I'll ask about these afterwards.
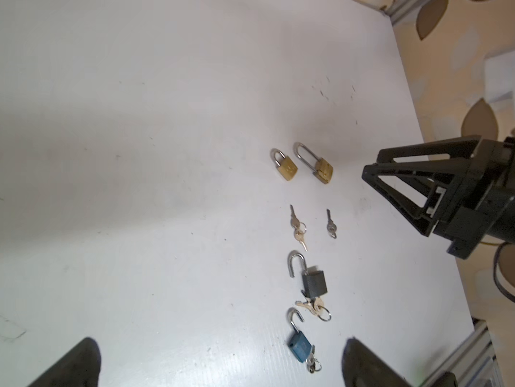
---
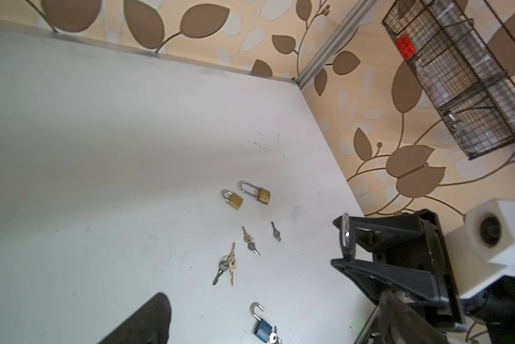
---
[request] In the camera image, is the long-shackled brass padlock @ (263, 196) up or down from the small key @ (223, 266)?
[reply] up
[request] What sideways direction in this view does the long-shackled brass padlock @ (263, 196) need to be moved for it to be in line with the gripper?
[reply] right
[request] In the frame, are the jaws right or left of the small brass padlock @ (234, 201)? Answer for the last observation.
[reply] right
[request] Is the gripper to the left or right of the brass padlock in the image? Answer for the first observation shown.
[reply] left
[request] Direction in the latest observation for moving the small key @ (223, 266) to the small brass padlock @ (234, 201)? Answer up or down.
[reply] up
